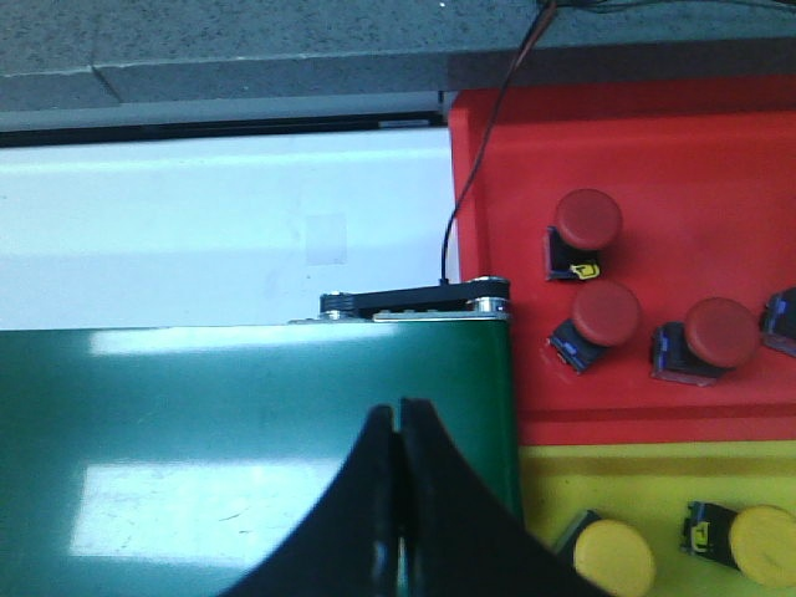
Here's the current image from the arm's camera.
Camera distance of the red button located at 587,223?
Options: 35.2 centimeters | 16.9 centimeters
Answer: 35.2 centimeters
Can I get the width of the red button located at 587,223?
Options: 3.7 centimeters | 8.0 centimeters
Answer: 3.7 centimeters
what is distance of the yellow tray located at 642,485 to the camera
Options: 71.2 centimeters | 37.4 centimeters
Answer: 37.4 centimeters
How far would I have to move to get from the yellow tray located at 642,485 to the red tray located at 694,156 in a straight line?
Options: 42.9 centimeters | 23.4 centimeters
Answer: 23.4 centimeters
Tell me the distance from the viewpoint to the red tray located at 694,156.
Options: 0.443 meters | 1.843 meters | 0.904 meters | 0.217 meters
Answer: 0.443 meters
